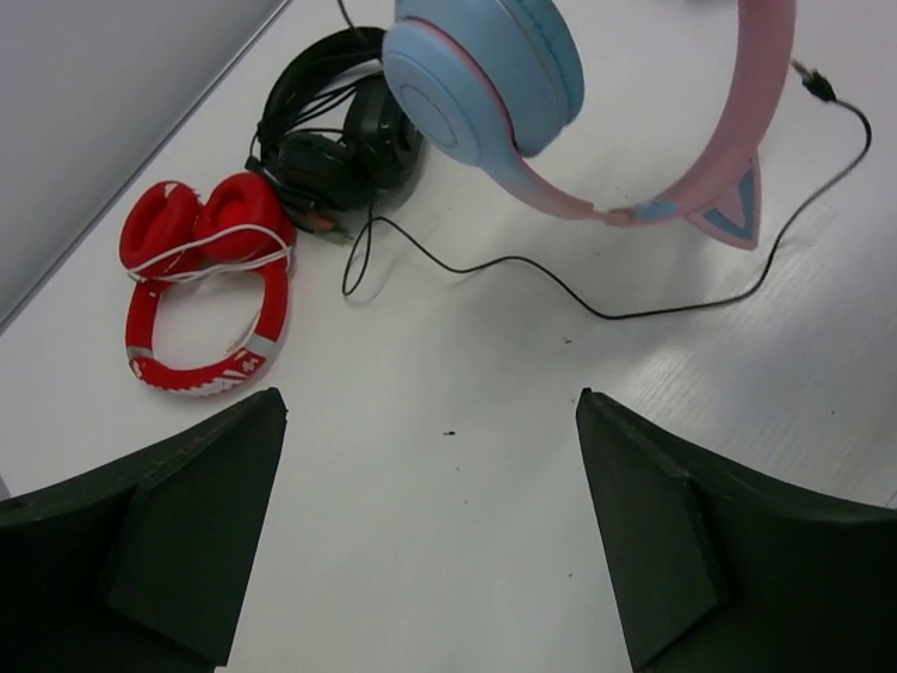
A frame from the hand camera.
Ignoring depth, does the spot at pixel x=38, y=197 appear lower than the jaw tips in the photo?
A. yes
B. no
B
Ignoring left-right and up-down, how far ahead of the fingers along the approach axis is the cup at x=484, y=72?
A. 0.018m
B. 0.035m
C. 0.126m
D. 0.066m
C
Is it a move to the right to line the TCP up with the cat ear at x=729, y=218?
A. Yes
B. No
A
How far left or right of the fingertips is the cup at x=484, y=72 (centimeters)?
right: 1.9cm
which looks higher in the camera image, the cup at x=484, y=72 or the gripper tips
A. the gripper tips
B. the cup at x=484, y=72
B
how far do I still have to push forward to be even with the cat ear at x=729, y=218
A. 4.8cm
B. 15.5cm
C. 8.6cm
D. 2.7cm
B
